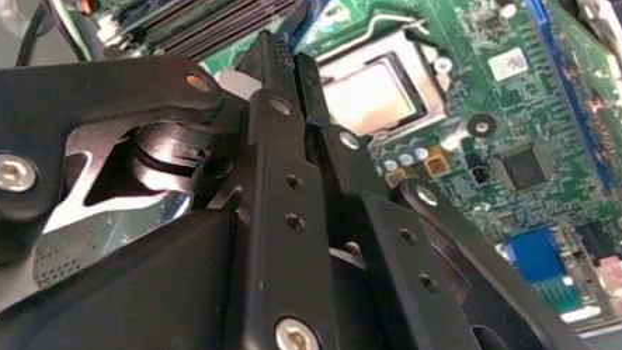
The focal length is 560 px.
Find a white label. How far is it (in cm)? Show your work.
Pixel: (508, 65)
Opposite edges: (491, 71), (525, 58)
Size in the image = sqrt((525 - 491)**2 + (71 - 58)**2) = 36 px
True size ~ 1.4 cm
Distance from the camera = focal length * true size / size in the image = 560 * 1.4 / 36 = 21.8 cm
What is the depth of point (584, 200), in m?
0.26
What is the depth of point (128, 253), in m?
0.08
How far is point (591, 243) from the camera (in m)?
0.25
